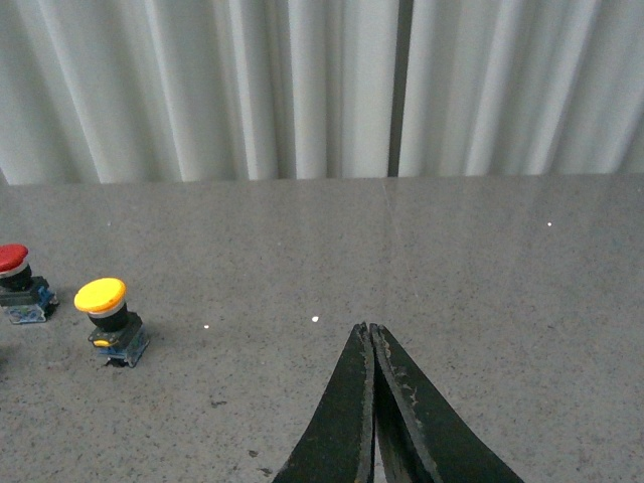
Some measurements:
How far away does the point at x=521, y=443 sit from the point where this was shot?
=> Around 11.8 inches
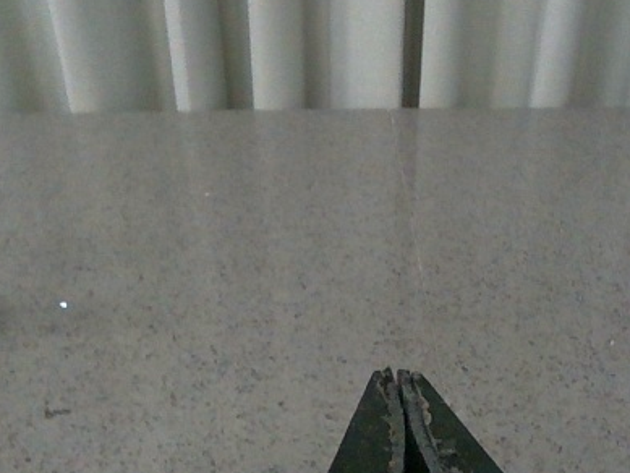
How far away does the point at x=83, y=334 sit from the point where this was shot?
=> Around 14.3 inches
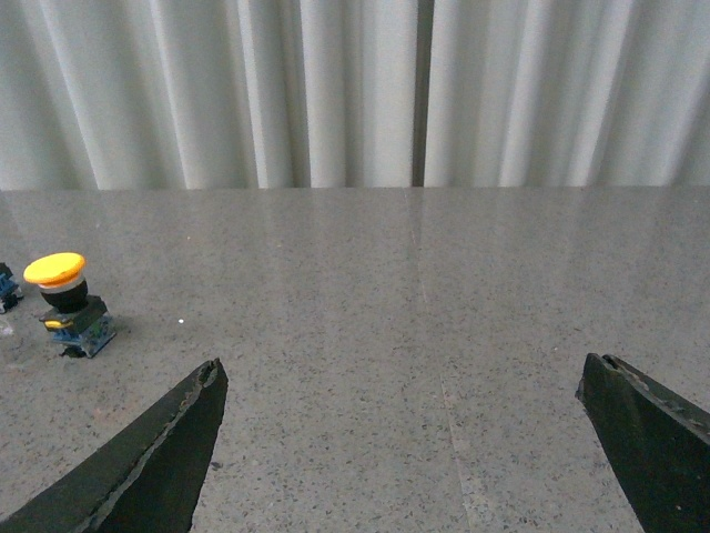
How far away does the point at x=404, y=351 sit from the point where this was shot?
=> Around 14.0 inches
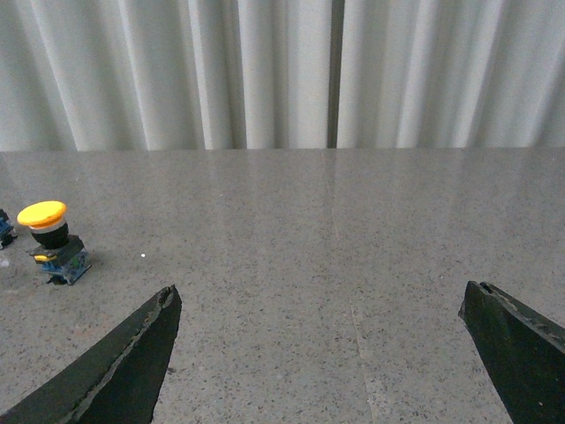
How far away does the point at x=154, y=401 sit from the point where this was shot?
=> Around 3.3 inches
